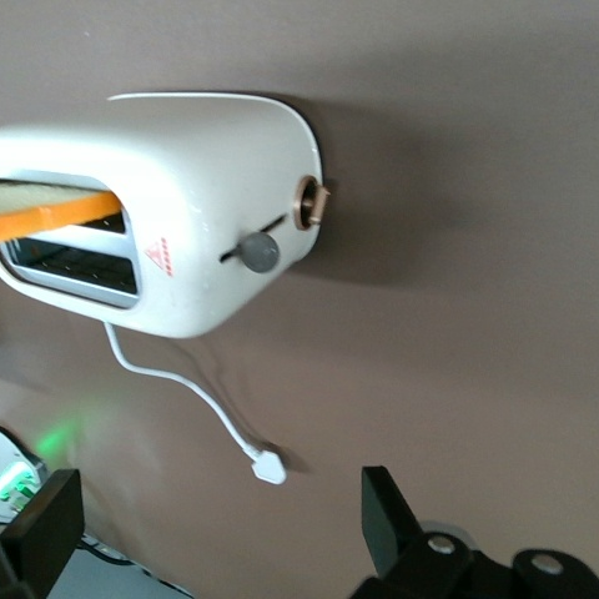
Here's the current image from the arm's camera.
**Question:** Does a rightward nudge carry the toaster located at 190,164 away from the centre or toward the centre of the image?
[A] away from the centre [B] toward the centre
**Answer:** B

**Question:** In image pixel coordinates, with x growing rightward, does the toaster located at 190,164 have a smaller x value than the copper dial located at 313,204?
[A] yes [B] no
**Answer:** A

